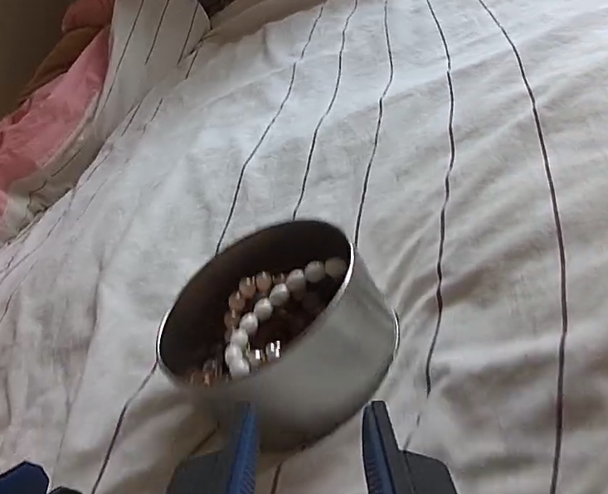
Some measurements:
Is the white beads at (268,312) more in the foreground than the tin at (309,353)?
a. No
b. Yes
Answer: a
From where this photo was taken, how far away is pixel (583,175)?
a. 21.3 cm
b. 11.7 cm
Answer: a
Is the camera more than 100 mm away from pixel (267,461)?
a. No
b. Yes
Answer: b
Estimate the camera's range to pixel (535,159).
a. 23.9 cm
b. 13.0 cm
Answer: a
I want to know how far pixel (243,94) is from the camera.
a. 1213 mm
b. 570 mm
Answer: b
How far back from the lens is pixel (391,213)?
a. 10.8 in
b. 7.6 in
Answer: a
